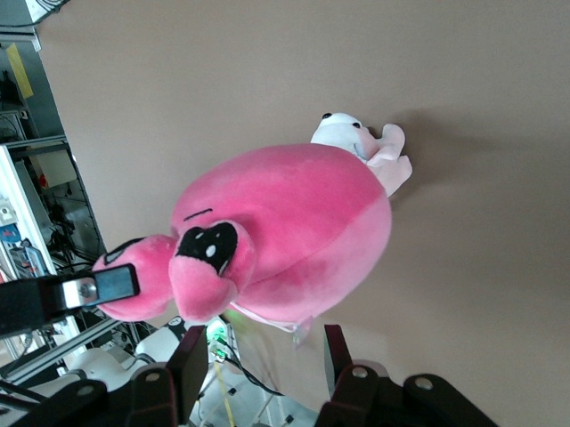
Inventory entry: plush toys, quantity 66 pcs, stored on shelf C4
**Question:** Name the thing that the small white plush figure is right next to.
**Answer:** The small white plush figure is right next to the large pink plush.

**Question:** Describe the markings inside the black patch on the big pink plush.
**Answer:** The black patch has small white specks on it.

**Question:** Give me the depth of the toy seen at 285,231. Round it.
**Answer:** about 19 centimetres

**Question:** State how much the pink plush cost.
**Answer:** The photo doesn't show what the pink plush cost, so I can't tell.

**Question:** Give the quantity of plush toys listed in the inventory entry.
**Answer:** The entry lists 66 pcs of plush toys.

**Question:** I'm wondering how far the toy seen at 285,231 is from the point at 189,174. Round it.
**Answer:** about 80 centimetres

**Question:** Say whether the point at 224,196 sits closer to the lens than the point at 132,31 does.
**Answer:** yes

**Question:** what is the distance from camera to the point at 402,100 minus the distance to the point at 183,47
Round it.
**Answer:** about -25 centimetres

